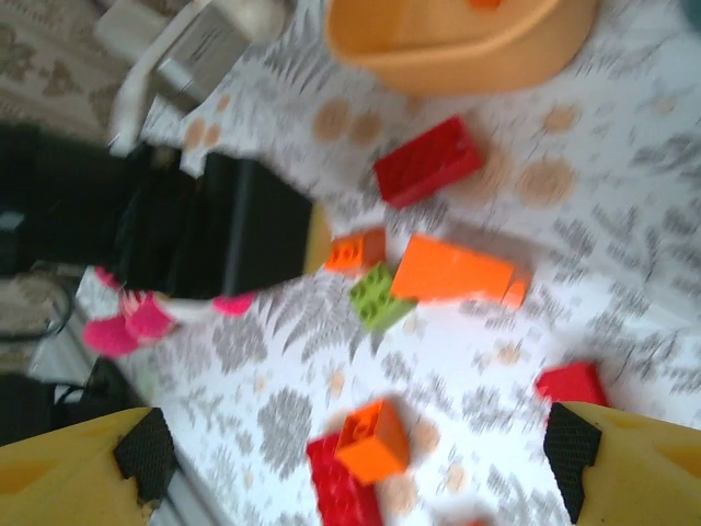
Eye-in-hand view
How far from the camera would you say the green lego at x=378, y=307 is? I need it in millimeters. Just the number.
266
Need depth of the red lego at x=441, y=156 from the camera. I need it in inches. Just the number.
10
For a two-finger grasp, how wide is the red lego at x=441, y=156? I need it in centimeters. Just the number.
4
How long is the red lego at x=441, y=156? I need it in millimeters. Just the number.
65
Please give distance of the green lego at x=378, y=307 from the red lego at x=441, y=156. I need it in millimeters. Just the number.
100
